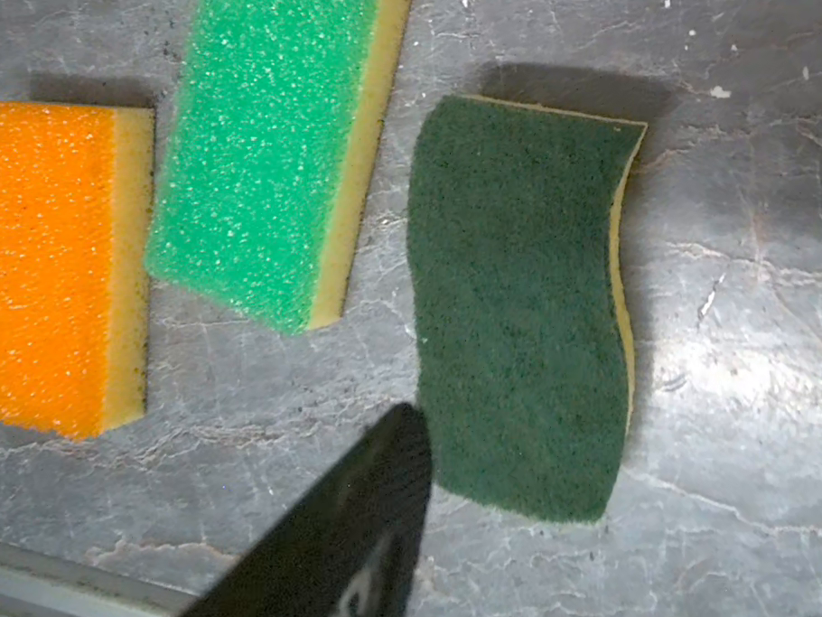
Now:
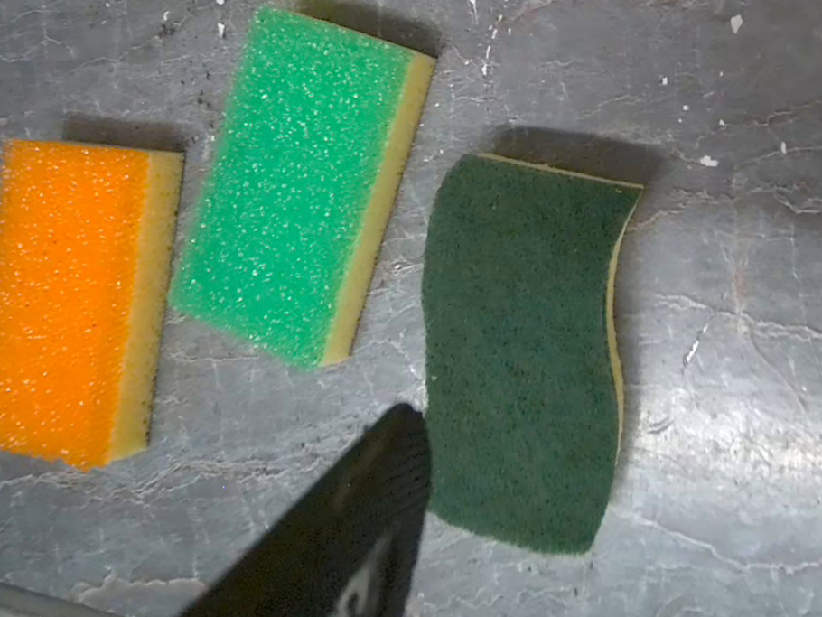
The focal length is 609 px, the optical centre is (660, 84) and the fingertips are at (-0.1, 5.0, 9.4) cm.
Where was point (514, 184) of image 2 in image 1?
[499, 126]
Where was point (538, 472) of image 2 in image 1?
[542, 437]
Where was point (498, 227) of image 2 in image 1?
[484, 175]
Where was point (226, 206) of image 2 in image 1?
[195, 163]
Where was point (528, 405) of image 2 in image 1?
[526, 367]
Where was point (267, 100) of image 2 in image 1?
[228, 46]
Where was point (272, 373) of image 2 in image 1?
[263, 337]
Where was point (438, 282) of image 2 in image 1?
[423, 237]
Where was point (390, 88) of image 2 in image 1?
[359, 25]
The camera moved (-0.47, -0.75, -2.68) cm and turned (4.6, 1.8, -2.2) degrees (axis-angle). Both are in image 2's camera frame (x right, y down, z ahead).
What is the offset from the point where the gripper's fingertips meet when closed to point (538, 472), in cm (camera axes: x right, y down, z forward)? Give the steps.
In image 1: (542, 437)
Lens distortion: small
Corrected for the turn = (542, 437) rotated by (-4.6, -1.8, 2.2) degrees = (500, 503)
Parallax in x = 500 − 538 = -38 px
Pixels from centre = 500 − 660 = -160 px
Depth = (focal length × move right − pixels from centre × move ahead) / parallax = (609 × (-0.47) − (-160) × (-2.68)) / (-38) = (-286.23 − 428.8) / (-38) = -715.03 / (-38) = 18.8 cm
Right of the camera ≈ -3.7 cm
Down from the camera ≈ 11.2 cm
Offset = (right, down, depth) − fingertips = (-3.7, 11.2, 18.8) − (-0.1, 5.0, 9.4) = (-3.6, 6.2, 9.4) cm
Would the fingertips close on that exact spot? no
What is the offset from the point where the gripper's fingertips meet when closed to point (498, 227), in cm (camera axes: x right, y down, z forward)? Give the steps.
In image 1: (484, 175)
Lens distortion: small
Corrected for the turn = (484, 175) rotated by (-4.6, -1.8, 2.2) degrees = (456, 219)
Parallax in x = 456 − 498 = -42 px
Pixels from centre = 456 − 660 = -204 px
Depth = (focal length × move right − pixels from centre × move ahead) / parallax = (609 × (-0.47) − (-204) × (-2.68)) / (-42) = (-286.23 − 546.72) / (-42) = -832.95 / (-42) = 19.8 cm
Right of the camera ≈ -5.3 cm
Down from the camera ≈ 4.3 cm
Offset = (right, down, depth) − fingertips = (-5.3, 4.3, 19.8) − (-0.1, 5.0, 9.4) = (-5.2, -0.7, 10.4) cm
Would the fingertips close on that exact spot? no
